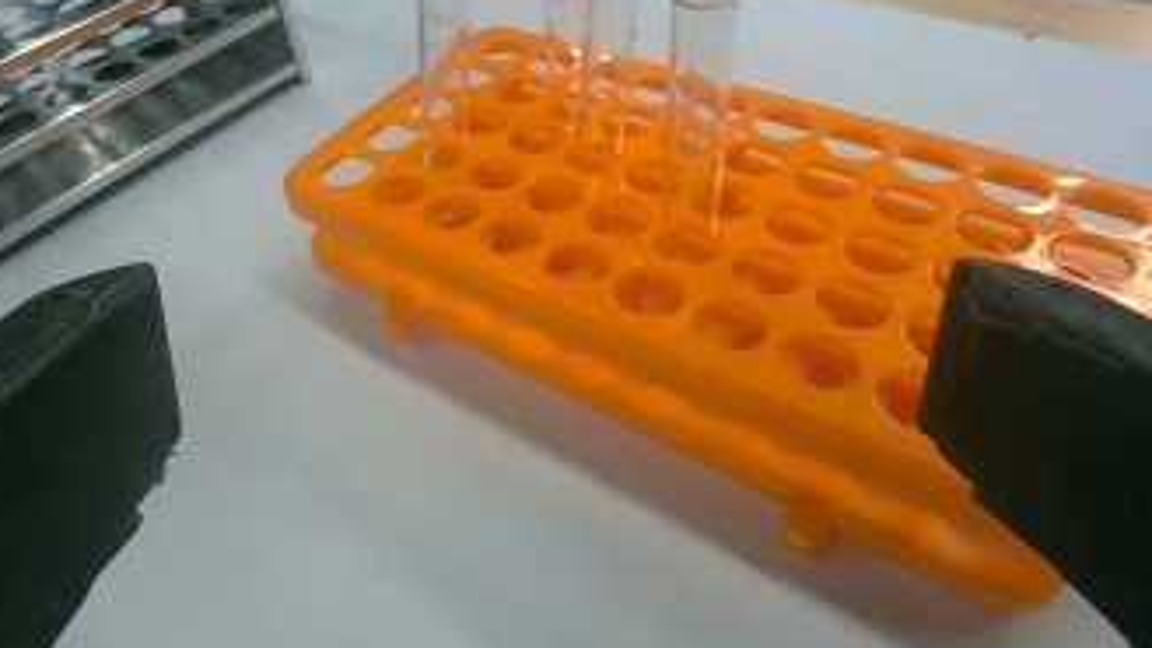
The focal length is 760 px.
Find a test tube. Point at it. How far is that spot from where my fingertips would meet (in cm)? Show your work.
Where the fingertips would meet: at (552, 352), depth: about 11.2 cm
Test tube: at (702, 1), depth: about 17.0 cm
Forward = object depth - fingertip depth = 17.0 - 11.2 = 5.8 cm
Right of the fingertips: about 3.8 cm
Down from the fingertips: about -7.4 cm
Distance = sqrt(forward^2 + right^2 + down^2) = sqrt(5.8^2 + 3.8^2 + (-7.4)^2) = 10.1 cm
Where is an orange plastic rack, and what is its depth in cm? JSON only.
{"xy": [747, 348], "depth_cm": 19.0}
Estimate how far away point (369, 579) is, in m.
0.203
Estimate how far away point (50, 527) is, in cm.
6.4
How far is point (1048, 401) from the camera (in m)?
0.072
